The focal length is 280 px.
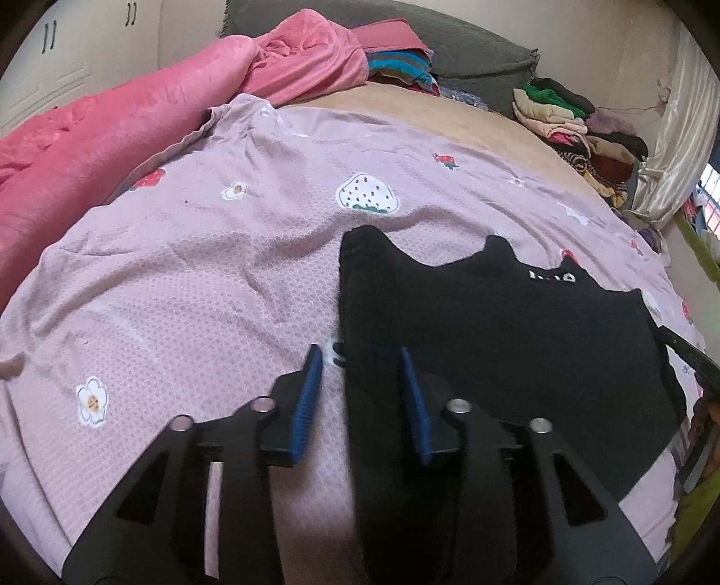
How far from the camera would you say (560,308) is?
7.97 inches

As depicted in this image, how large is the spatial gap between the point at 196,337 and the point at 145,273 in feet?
0.247

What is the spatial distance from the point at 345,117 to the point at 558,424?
541mm

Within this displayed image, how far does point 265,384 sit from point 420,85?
1545 mm

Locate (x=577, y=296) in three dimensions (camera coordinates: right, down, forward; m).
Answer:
(0.223, 0.011, 0.219)

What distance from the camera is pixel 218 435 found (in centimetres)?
6.3

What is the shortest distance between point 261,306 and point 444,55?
6.262 ft

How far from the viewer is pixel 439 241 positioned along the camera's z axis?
9.30 inches

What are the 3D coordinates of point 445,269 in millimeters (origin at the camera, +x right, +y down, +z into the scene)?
(64, -13, 201)

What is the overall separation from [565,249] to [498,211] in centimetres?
11.7

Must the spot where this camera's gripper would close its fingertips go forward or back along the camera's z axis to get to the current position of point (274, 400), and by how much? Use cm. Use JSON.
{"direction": "back", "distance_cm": 5.0}

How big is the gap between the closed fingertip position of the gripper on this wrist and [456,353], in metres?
0.065

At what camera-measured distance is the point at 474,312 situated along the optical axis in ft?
0.584

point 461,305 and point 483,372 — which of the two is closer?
point 483,372

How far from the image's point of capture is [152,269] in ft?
0.532

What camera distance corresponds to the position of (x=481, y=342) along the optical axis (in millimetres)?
165

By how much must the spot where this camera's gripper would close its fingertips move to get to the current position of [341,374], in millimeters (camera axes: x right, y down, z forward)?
(-10, 15, 21)

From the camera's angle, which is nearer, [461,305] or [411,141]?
[461,305]

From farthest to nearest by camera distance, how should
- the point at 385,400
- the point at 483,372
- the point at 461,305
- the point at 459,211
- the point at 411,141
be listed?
1. the point at 411,141
2. the point at 459,211
3. the point at 461,305
4. the point at 483,372
5. the point at 385,400

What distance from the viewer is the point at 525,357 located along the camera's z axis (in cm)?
16.3

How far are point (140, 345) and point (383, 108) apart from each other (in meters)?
0.823

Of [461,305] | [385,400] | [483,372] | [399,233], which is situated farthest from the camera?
[399,233]

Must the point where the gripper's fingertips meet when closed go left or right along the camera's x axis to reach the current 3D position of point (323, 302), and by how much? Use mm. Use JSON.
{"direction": "left", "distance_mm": 23}

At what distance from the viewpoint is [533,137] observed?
1.096 m

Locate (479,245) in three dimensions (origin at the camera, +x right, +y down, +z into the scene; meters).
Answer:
(0.116, -0.040, 0.248)

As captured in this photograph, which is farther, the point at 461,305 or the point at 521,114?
the point at 521,114

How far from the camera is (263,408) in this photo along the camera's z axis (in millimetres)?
75
